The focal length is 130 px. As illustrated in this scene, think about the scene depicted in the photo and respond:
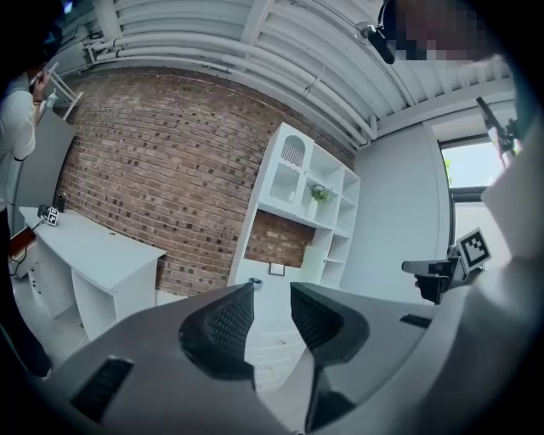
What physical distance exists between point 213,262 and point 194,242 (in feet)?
0.769

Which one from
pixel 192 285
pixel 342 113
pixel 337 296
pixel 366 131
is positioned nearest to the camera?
pixel 337 296

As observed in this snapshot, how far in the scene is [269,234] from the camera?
117.6 cm

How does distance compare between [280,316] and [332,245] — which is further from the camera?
[332,245]

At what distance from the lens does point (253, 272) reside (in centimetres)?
102.5

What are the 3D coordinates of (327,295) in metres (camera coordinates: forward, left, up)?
(0.080, -0.040, -0.055)

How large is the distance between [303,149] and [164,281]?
5.207ft

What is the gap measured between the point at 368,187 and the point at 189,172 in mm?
1996

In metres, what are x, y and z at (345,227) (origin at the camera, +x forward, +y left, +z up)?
(1.239, -0.771, -0.095)

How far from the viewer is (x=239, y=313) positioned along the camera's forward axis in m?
0.087

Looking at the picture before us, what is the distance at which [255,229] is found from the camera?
3.696ft

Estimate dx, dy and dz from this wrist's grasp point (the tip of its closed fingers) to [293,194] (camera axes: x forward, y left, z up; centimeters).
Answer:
(78.3, -14.6, 21.8)

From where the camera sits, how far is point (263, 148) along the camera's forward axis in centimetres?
115.4

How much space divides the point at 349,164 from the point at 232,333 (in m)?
2.149

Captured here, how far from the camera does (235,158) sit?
105.5cm

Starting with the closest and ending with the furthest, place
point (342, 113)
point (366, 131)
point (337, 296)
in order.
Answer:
point (337, 296)
point (366, 131)
point (342, 113)

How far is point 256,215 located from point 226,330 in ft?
3.508

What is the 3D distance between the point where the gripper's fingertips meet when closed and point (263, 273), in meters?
1.043

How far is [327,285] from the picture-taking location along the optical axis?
1.196 metres

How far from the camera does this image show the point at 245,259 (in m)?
1.012

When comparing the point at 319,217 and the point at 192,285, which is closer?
the point at 192,285

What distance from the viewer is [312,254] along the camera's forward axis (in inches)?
44.30

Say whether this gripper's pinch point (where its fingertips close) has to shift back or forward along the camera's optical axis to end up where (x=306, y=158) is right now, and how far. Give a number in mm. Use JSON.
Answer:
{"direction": "forward", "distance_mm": 822}

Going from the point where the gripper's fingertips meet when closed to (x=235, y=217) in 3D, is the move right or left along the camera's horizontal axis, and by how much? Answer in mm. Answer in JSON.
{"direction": "left", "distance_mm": 320}

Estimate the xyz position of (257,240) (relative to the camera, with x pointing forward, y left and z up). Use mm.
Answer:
(1134, 133, -204)

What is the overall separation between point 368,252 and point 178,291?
1.933 meters

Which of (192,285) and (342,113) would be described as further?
(342,113)
